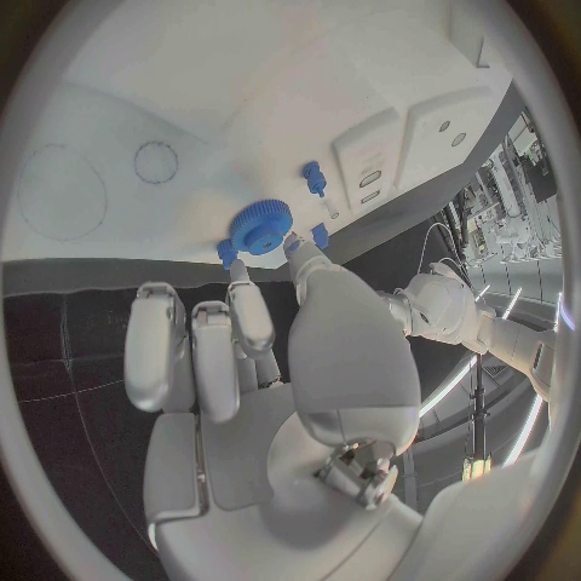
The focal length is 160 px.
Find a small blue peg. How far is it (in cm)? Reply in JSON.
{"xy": [315, 178], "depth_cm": 10.6}
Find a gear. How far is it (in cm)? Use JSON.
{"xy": [258, 225], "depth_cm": 13.5}
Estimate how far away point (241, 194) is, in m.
0.11
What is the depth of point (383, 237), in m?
0.47
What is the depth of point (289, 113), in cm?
6.6
